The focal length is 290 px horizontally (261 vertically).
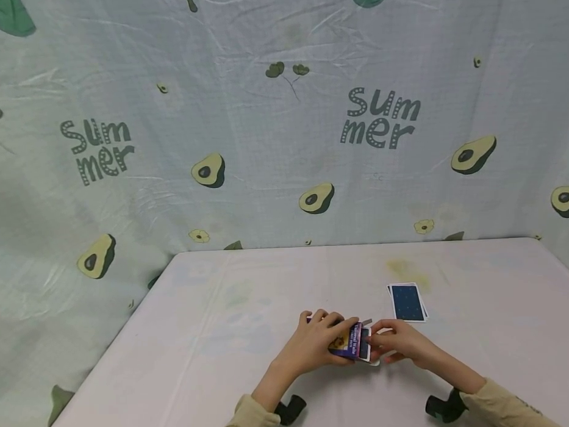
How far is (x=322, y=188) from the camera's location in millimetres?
704

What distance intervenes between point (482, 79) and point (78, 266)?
33.83 inches

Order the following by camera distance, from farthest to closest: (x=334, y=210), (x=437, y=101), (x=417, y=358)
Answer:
(x=334, y=210), (x=437, y=101), (x=417, y=358)

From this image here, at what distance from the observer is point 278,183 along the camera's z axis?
710 millimetres

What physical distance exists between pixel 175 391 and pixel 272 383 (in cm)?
21.9

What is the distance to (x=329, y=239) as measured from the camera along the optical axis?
2.599ft

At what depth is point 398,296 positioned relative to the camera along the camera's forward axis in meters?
0.608

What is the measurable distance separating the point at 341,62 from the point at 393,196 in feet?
1.131

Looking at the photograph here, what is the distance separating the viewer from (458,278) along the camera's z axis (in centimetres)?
61.6

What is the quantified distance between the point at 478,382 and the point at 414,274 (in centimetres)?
30.9

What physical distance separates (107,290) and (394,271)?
619 millimetres

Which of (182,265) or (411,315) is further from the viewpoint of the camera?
(182,265)

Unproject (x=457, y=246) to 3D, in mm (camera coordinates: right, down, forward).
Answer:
(447, 95, 710)

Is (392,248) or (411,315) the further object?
(392,248)

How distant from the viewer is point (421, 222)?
726mm

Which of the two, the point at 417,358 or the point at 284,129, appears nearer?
the point at 417,358

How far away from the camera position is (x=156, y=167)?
2.313 feet

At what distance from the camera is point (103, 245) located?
0.629m

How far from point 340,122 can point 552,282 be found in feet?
1.938

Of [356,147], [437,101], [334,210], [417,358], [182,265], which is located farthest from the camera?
[182,265]

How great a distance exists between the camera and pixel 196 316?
656mm

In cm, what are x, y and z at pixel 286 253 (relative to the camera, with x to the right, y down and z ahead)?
(0.8, 12.3, 81.1)

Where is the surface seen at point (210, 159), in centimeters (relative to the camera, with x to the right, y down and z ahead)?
(-16.7, -13.8, 69.4)
